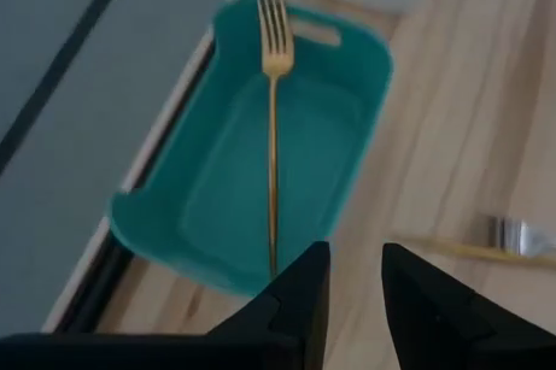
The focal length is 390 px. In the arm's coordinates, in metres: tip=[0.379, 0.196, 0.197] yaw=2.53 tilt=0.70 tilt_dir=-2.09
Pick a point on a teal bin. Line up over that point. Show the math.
Teal bin: pixel (188, 221)
Where the gripper would land: (362, 312)
Error right in the image ≈ -0.140 m
Error up in the image ≈ 0.072 m
Image right, in the arm's axes = (cos(yaw), sin(yaw)) = (cos(2.53), sin(2.53)) = (-0.819, 0.574)
Image up, in the arm's axes = (-sin(yaw), cos(yaw)) = (-0.574, -0.819)
Move = error right × image right + error up × image up = -0.140 × (-0.819, 0.574) + 0.072 × (-0.574, -0.819) = (0.073, -0.139) m
Goal = tip + move = (0.379, 0.196) + (0.073, -0.139) = (0.452, 0.057) m
Length of the move = √(0.073² + (-0.139)²) = 0.157 m
Lined up already (within 0.02 m)? 0.157 ≥ 0.02, so no
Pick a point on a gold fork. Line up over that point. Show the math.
Gold fork: pixel (271, 10)
Where the gripper would land: (362, 312)
Error right in the image ≈ -0.058 m
Error up in the image ≈ 0.208 m
Image right, in the arm's axes = (cos(yaw), sin(yaw)) = (cos(2.53), sin(2.53)) = (-0.819, 0.574)
Image up, in the arm's axes = (-sin(yaw), cos(yaw)) = (-0.574, -0.819)
Move = error right × image right + error up × image up = -0.058 × (-0.819, 0.574) + 0.208 × (-0.574, -0.819) = (-0.072, -0.204) m
Goal = tip + move = (0.379, 0.196) + (-0.072, -0.204) = (0.307, -0.008) m
Length of the move = √((-0.072)² + (-0.204)²) = 0.216 m
Lined up already (within 0.02 m)? 0.216 ≥ 0.02, so no
